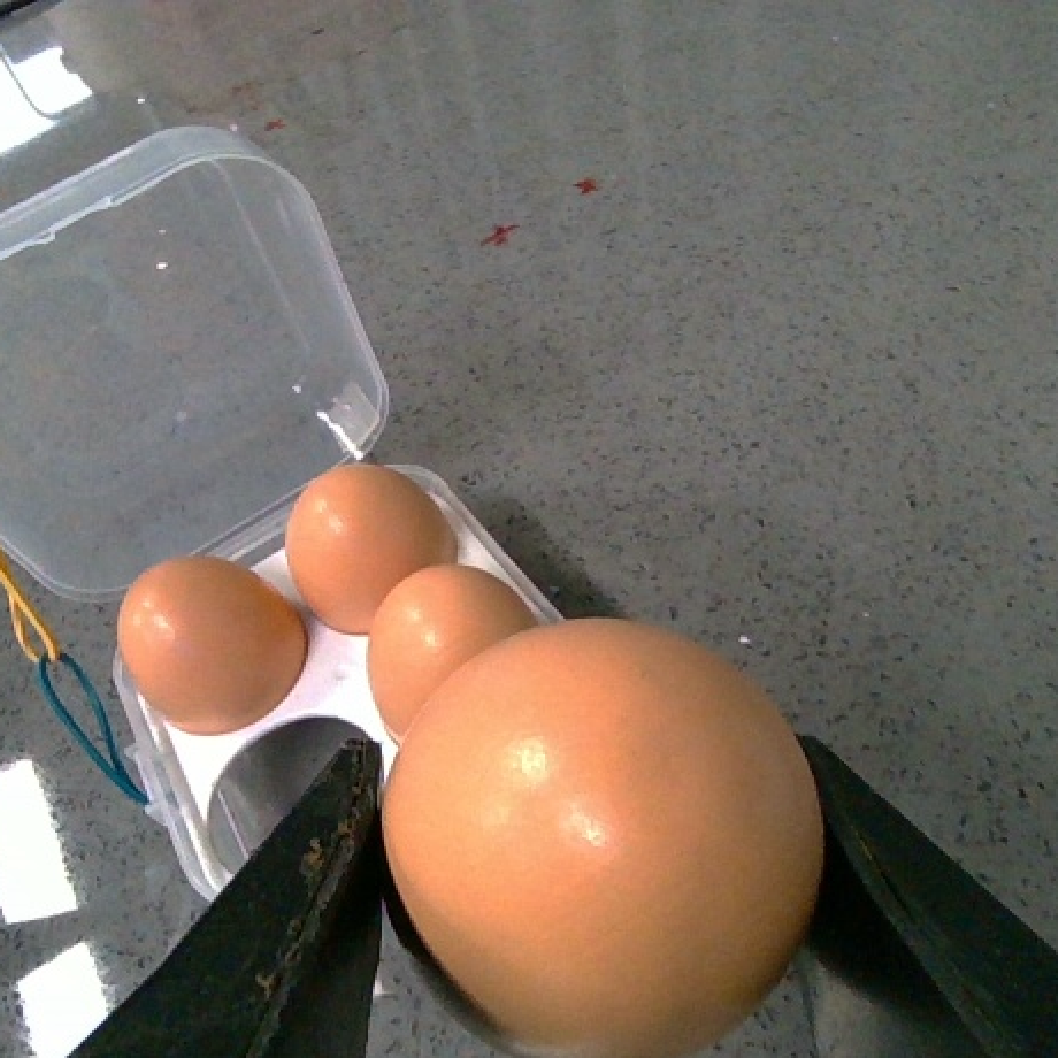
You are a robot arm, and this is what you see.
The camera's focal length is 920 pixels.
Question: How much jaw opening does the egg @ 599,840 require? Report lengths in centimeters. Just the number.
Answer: 3.8

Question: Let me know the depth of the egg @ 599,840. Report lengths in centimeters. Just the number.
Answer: 7.3

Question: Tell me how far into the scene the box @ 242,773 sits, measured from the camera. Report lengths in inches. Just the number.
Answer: 8.7

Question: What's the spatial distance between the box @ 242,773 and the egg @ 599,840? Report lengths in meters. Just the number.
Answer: 0.165

